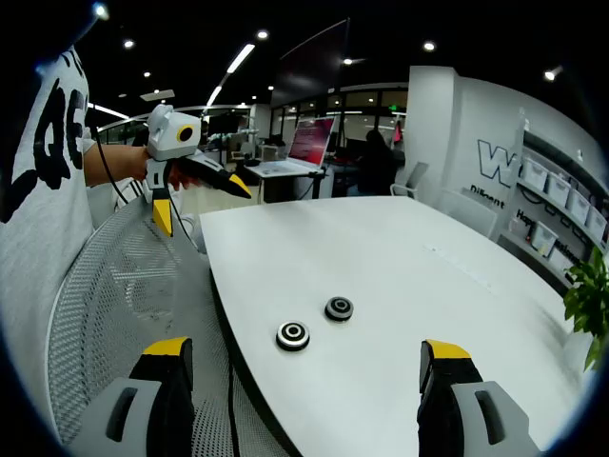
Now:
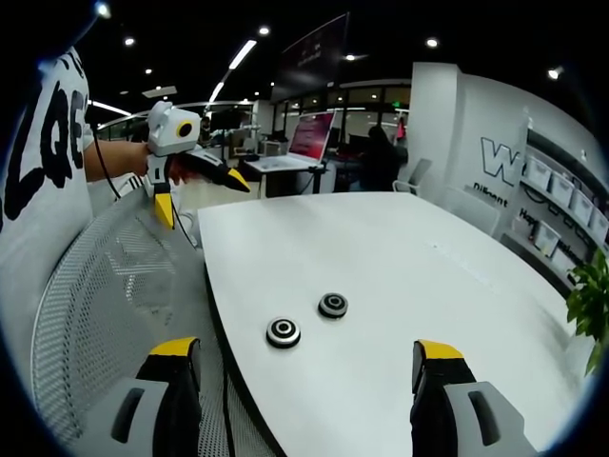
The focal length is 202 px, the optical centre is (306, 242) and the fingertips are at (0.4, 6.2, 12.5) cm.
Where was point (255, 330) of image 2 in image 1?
[265, 334]
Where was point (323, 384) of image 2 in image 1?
[333, 385]
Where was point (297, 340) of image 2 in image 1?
[306, 343]
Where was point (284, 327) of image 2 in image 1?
[294, 330]
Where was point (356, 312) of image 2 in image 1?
[361, 316]
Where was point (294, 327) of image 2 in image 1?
[303, 330]
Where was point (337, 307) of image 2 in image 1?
[343, 310]
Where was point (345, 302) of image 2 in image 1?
[351, 305]
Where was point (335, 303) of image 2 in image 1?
[341, 306]
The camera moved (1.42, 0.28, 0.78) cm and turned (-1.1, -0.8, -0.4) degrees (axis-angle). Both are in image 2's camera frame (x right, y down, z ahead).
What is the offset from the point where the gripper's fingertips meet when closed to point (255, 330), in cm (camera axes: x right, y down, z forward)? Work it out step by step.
Match in image 1: (265, 334)
Lens distortion: small
With the camera's turn undone = (265, 334) rotated by (1.1, 0.8, 0.4) degrees = (268, 329)
Disparity in x = 268 - 255 = 13 px
Pixels from centre = 268 - 306 = -38 px
Depth = (focal length · move right - pixels from centre · move ahead) / disparity = (202 · 1.42 - (-38) · 0.78) / 13 = (286.84 - (-29.64)) / 13 = 316.48 / 13 = 24.3 cm
Right of the camera ≈ -6.8 cm
Down from the camera ≈ 11.7 cm
From the fingertips = (right, down, depth) - fingertips = (-6.8, 11.7, 24.3) - (0.4, 6.2, 12.5) = (-7.2, 5.5, 11.8) cm
Would the fingertips close on that exact spot? no
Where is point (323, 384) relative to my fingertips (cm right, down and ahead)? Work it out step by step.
Match in image 1: (333, 385)
Lens distortion: too large to triangulate
Depth ≈ 19.1 cm
Right of the camera ≈ 1.9 cm
Down from the camera ≈ 16.4 cm
From the fingertips = (right, down, depth) - fingertips = (1.9, 16.4, 19.1) - (0.4, 6.2, 12.5) = (1.5, 10.2, 6.6) cm
Would the fingertips close on that exact spot? no
